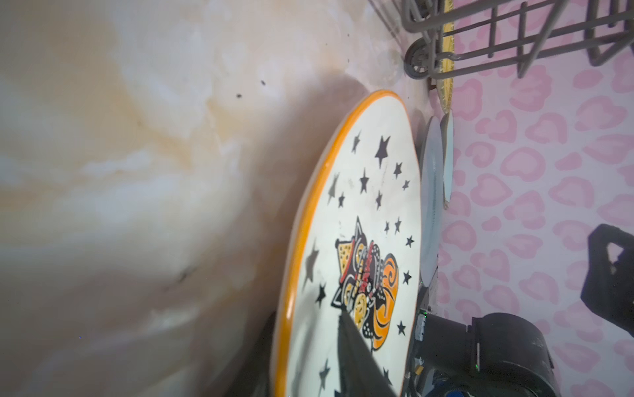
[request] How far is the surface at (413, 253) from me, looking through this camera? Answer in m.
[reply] 0.222 metres
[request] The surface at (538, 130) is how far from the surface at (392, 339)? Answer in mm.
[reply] 564 millimetres
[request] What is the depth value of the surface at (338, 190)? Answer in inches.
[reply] 4.2 inches
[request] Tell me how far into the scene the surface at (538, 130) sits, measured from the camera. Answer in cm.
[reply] 47.2 centimetres
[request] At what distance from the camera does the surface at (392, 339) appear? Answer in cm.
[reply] 18.7 centimetres
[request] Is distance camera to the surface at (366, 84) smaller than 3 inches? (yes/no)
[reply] No
